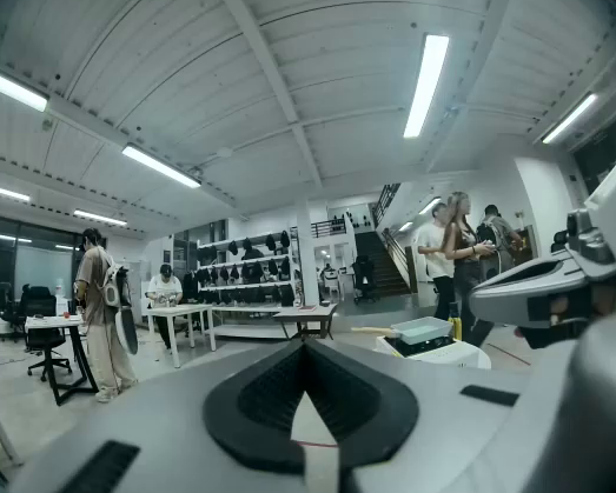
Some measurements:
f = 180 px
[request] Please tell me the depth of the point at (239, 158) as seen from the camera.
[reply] 2358 millimetres
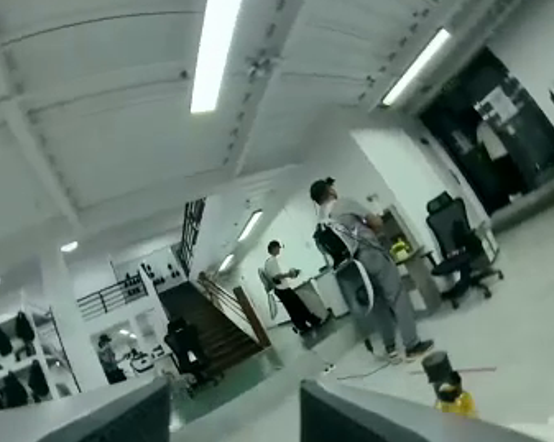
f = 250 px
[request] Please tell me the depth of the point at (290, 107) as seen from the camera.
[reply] 2941 millimetres
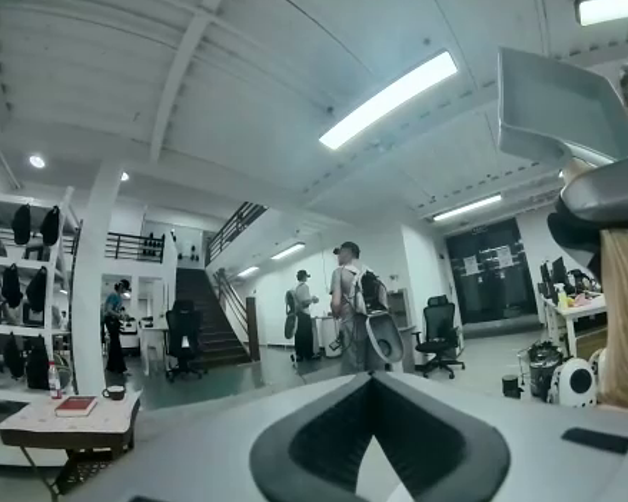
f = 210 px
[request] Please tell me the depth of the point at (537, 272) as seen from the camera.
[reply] 2977 millimetres
